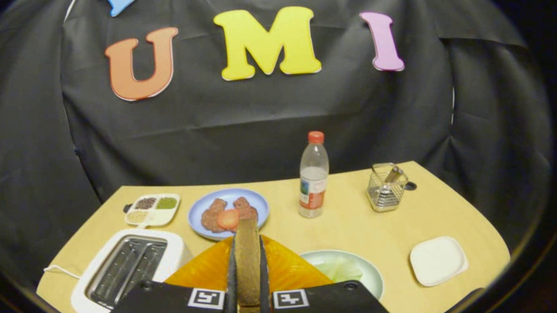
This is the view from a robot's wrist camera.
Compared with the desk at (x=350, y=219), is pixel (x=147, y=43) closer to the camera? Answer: no
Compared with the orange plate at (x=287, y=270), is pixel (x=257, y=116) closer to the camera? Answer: no
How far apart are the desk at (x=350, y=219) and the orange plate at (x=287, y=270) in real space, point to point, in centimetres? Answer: 41.0 centimetres
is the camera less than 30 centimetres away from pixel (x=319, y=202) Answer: no
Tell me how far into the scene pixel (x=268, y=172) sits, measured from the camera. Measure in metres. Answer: 0.787 metres
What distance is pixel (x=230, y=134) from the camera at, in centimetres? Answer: 70.9 centimetres
